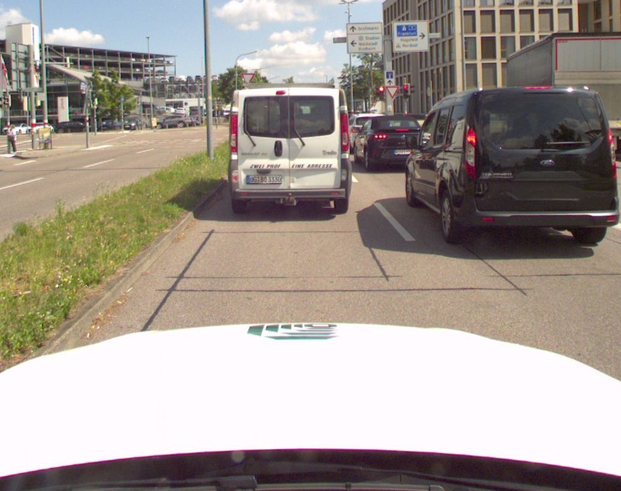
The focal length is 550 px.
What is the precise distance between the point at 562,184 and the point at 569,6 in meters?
78.0

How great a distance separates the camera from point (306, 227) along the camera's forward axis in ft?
25.0

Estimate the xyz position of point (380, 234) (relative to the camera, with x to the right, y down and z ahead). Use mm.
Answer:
(869, -164, 7244)

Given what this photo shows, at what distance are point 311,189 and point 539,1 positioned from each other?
248 feet

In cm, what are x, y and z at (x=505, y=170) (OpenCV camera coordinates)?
(206, -80, 596)

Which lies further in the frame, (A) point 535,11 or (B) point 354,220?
(A) point 535,11

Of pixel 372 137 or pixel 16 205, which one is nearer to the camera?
pixel 16 205

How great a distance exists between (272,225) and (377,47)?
25295mm

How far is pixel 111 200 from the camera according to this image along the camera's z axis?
911 centimetres

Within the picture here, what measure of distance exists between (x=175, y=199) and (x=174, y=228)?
2012 mm

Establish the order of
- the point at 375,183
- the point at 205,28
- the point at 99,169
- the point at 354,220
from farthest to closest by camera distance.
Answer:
the point at 99,169, the point at 205,28, the point at 375,183, the point at 354,220

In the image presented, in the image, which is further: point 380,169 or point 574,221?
point 380,169

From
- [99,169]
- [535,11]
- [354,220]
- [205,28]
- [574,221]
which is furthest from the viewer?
[535,11]

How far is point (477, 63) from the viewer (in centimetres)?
7093

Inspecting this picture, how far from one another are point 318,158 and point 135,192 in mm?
3946

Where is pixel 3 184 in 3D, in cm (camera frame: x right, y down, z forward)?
(-800, -153, 1387)

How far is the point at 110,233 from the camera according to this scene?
6.35 m

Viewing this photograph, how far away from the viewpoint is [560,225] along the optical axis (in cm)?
680

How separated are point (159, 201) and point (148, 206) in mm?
243

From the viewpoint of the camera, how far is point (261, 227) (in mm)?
7632

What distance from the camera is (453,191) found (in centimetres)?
621

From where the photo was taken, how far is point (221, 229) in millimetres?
7623

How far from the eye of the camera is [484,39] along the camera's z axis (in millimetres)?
70337
